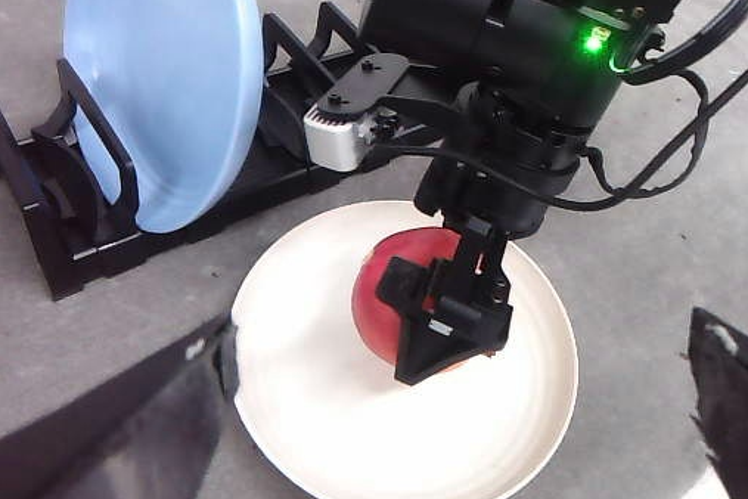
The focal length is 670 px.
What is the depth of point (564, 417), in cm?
37.7
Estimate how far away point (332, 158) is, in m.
0.279
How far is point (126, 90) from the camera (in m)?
0.444
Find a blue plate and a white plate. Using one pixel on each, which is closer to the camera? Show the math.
Blue plate: pixel (161, 12), depth: about 41.5 cm
White plate: pixel (437, 451), depth: about 36.7 cm
Compare the depths: 36.7 < 41.5
Closer to the camera: white plate
